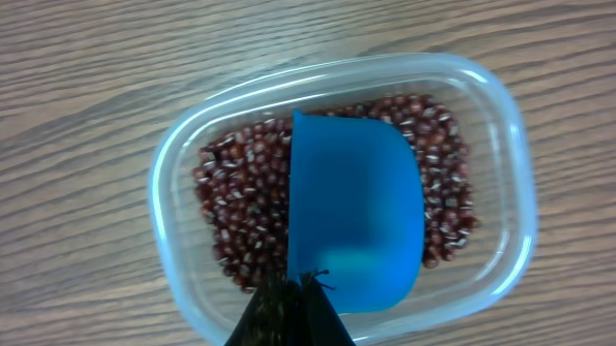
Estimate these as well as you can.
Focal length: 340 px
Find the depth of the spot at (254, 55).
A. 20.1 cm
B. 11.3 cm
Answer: A.
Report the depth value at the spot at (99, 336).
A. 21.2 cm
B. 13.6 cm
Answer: A.
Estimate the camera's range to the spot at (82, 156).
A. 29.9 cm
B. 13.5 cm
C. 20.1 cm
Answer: C.
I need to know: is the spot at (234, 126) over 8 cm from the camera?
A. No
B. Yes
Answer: B.
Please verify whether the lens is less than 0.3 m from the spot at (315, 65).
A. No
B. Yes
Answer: B.
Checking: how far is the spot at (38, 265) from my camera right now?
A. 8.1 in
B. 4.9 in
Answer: A.
